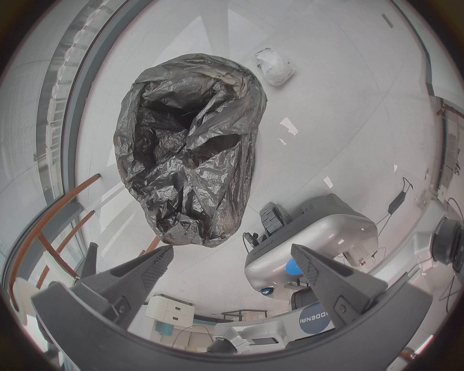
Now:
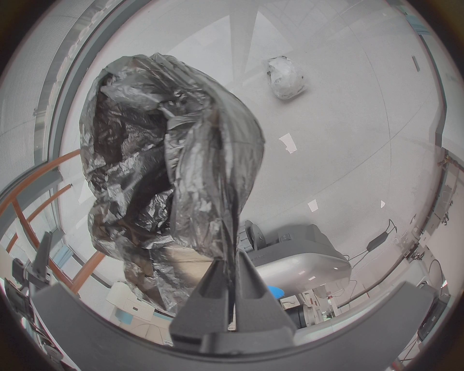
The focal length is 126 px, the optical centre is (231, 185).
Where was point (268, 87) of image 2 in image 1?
[262, 78]
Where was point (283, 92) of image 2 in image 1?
[276, 79]
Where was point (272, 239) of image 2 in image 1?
[297, 214]
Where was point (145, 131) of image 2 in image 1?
[174, 134]
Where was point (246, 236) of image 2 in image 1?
[274, 215]
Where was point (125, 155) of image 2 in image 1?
[158, 160]
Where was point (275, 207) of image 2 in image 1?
[293, 185]
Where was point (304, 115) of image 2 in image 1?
[298, 96]
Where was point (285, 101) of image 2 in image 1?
[279, 87]
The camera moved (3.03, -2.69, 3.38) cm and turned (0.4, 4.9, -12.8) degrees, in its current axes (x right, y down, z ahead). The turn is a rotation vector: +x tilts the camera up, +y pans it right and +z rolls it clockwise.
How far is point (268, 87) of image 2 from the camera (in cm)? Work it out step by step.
Match in image 1: (262, 78)
Lens distortion: too large to triangulate
Estimated depth ≈ 25.9 cm
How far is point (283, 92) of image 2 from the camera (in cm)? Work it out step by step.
Match in image 1: (276, 79)
Lens distortion: too large to triangulate
Estimated depth ≈ 23.3 cm
